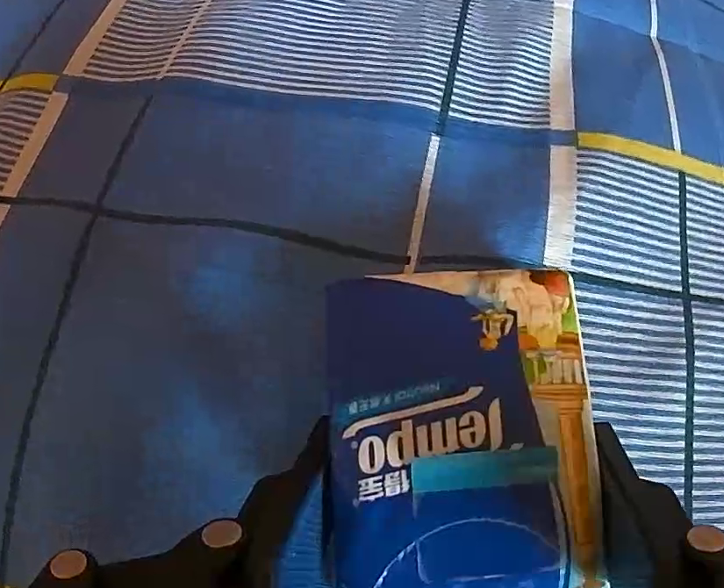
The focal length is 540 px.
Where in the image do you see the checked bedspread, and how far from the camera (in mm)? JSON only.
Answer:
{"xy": [196, 220], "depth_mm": 154}

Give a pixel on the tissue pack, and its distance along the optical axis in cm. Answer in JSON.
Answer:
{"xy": [450, 466], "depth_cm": 9.4}

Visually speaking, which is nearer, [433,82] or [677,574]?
[677,574]

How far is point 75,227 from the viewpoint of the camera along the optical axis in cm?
15.3

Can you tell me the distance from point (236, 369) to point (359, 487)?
0.178 feet

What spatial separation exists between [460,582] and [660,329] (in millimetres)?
100

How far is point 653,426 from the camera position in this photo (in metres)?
0.131

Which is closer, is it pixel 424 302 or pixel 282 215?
pixel 424 302

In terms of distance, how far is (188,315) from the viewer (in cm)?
14.3

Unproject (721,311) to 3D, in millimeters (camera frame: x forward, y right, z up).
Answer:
(144, 114, -6)

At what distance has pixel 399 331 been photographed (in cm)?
11.0

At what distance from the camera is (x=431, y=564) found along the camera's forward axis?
8.8 centimetres

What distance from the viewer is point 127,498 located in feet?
0.404

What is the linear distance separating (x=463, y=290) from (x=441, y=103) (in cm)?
8.8

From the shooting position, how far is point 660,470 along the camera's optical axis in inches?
5.00

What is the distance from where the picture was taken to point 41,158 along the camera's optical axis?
0.164 meters

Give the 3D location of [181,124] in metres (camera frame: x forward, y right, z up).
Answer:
(0.168, -0.062, 0.056)

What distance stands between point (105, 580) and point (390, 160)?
0.136 meters

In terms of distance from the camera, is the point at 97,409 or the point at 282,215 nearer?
the point at 97,409
